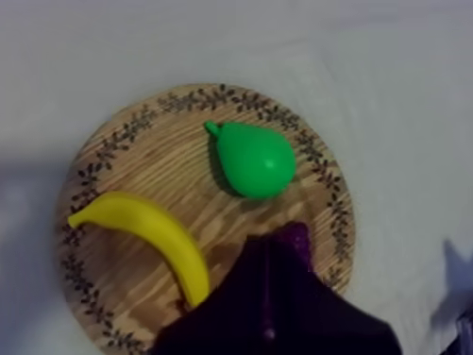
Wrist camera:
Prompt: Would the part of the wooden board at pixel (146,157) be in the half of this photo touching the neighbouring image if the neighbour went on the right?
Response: no

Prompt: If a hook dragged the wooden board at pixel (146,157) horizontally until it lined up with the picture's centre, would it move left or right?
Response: right

